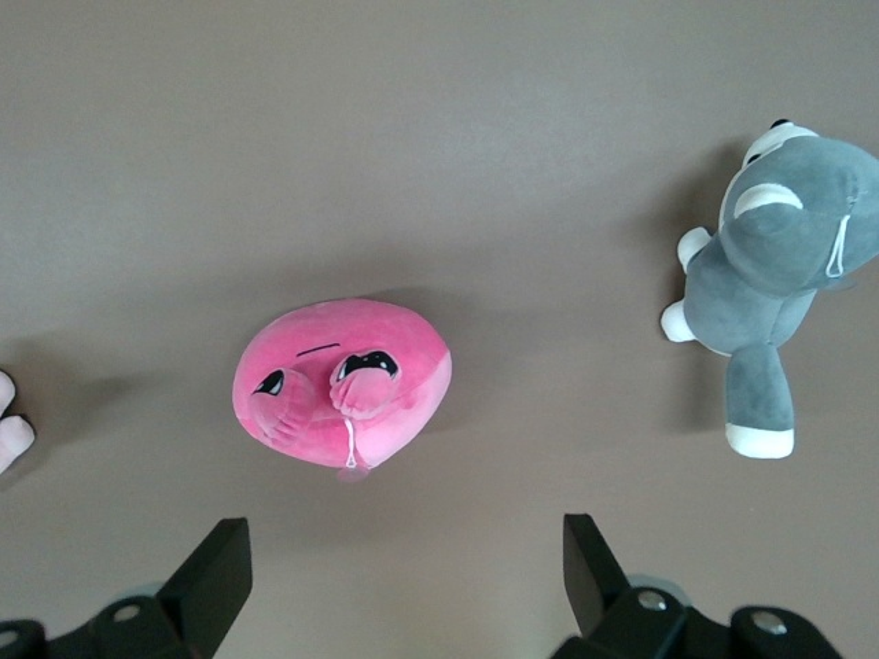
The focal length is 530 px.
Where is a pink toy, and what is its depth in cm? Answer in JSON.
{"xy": [337, 385], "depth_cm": 35.8}
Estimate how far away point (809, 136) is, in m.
0.391
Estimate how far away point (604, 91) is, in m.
0.481
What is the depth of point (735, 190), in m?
0.397
